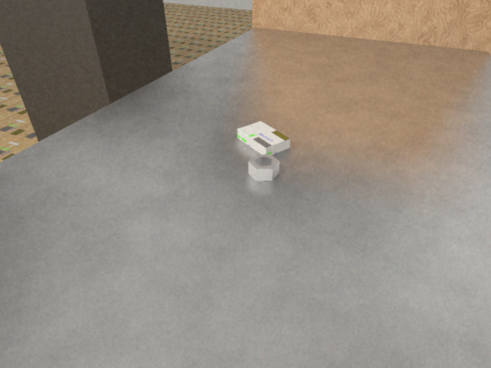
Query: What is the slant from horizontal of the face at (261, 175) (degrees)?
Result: 90
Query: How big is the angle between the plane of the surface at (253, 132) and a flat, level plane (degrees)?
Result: 1
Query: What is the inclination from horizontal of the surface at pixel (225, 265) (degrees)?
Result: 0
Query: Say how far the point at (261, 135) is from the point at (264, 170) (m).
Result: 0.100
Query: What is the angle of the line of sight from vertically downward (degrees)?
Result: 53
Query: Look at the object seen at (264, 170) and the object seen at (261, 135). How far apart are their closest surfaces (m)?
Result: 0.022
